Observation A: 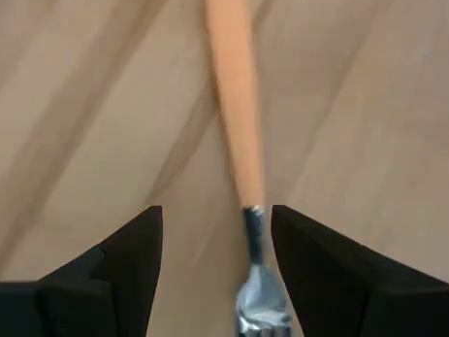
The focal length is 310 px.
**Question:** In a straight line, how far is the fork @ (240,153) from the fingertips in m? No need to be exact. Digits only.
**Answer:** 0.04

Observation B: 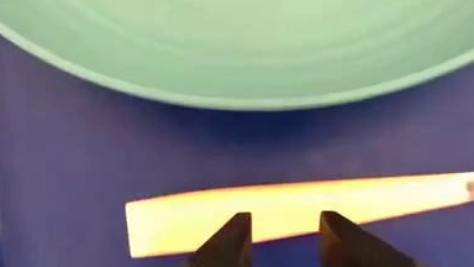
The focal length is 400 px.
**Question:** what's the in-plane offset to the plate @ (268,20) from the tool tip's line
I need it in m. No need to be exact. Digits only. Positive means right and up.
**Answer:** [0.00, 0.05]

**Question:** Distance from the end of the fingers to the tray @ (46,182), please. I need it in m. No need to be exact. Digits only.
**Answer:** 0.09

